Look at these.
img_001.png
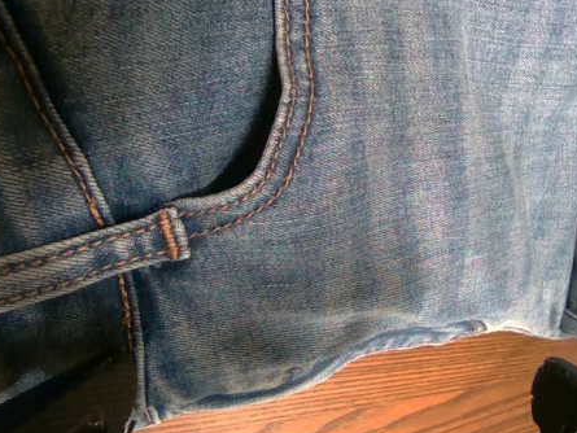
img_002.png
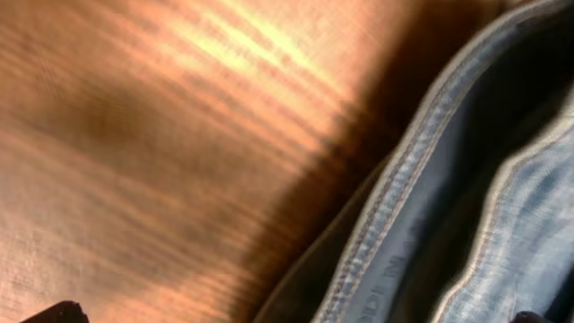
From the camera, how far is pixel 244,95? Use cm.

14.6 cm

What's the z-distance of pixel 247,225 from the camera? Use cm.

16.2 cm

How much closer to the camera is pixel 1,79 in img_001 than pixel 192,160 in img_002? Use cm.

4.8 cm

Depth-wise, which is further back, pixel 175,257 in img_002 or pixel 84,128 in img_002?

pixel 175,257 in img_002

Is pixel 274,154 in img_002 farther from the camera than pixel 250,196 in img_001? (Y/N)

Y

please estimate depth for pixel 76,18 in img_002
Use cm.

12.5 cm

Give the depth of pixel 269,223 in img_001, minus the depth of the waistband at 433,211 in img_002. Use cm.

-2.5 cm

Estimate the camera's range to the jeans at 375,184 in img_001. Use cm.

13.0 cm

